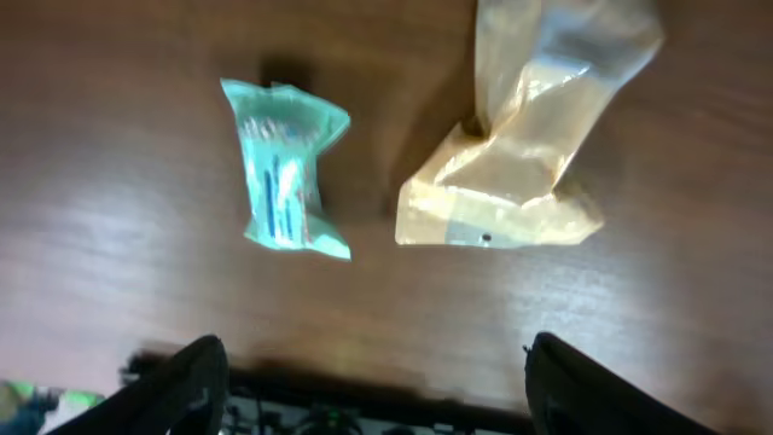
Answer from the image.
Q1. remaining gripper advance to the green packet at pixel column 291, row 125 (meters)? Use a full sentence.
A1. Depth-wise, along the approach, the green packet at pixel column 291, row 125 lies in front of the fingers by 0.172 m.

Q2. If I wanted my jaws lined up with the green packet at pixel column 291, row 125, how far would I slide sideways (meters)? Use a full sentence.
A2. The left-right offset of the green packet at pixel column 291, row 125 with respect to the end effector is 0.059 m left.

